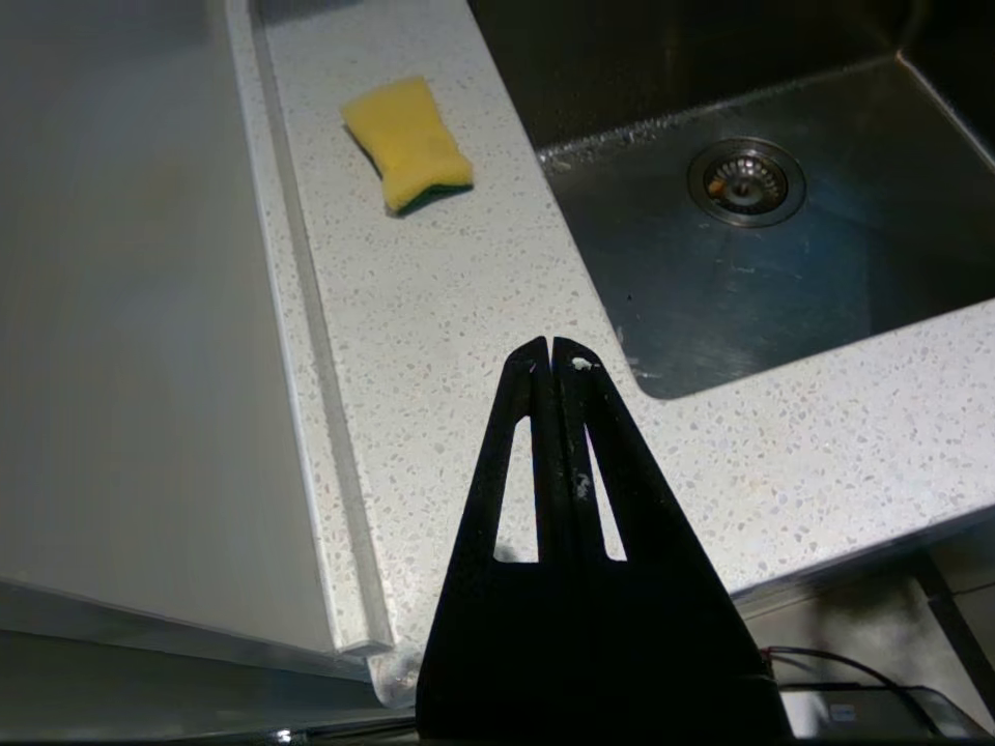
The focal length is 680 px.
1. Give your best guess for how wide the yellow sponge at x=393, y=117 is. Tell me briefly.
The width across the yellow sponge at x=393, y=117 works out to 47 mm.
